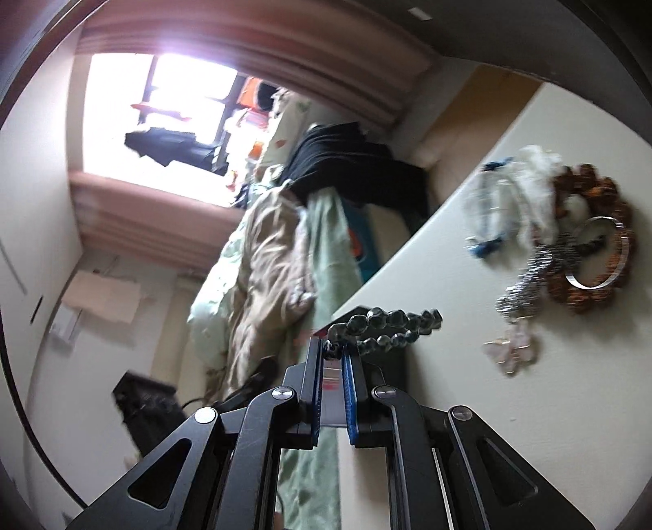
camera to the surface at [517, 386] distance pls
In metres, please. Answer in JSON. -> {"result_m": 0.125}
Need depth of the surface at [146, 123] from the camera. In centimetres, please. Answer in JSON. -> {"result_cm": 156.1}
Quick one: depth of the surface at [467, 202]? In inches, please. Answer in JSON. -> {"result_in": 8.3}
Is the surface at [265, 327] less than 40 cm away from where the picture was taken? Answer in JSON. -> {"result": false}
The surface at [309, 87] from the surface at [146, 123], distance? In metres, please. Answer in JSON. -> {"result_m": 1.766}
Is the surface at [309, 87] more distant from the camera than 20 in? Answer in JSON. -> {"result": true}
